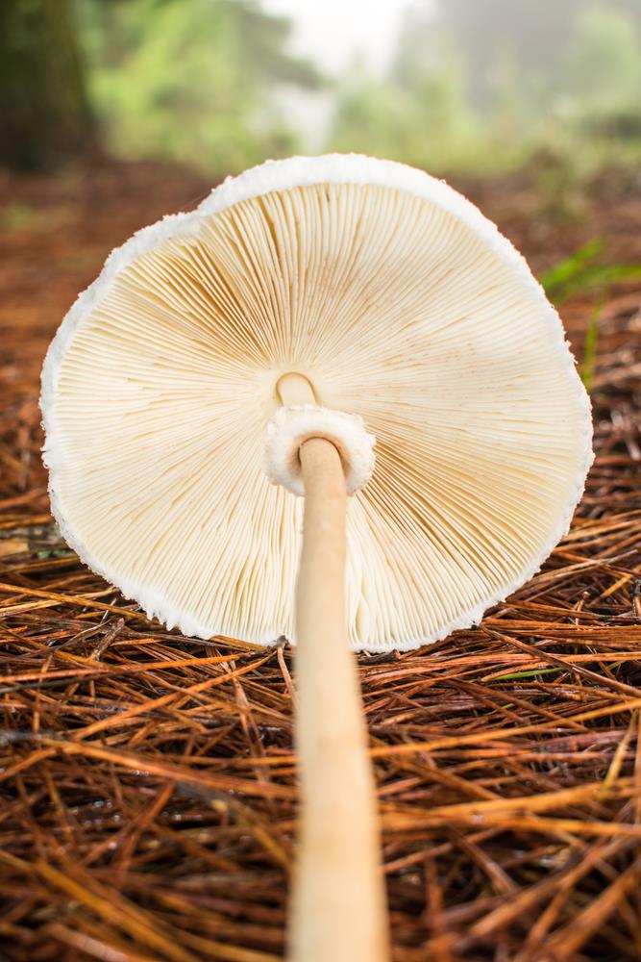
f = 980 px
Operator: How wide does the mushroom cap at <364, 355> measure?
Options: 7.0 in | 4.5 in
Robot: 4.5 in
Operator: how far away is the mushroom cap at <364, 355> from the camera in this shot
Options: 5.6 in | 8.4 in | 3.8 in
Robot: 8.4 in
